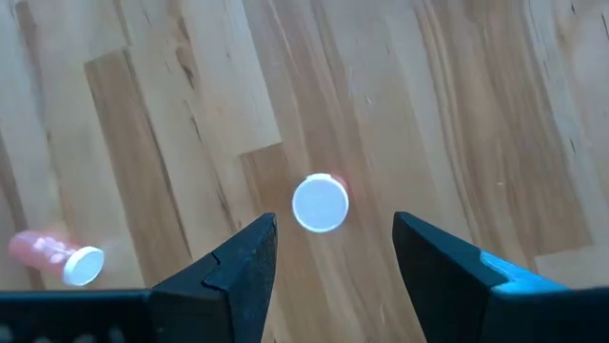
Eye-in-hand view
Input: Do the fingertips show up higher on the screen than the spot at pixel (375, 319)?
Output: Yes.
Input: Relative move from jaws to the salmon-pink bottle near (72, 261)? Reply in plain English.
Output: The end effector reaches the salmon-pink bottle near (72, 261) with its fingertips after moving 18 cm to the left, 8 cm down and 9 cm forward.
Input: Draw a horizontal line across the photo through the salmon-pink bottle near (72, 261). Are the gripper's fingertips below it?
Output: No.
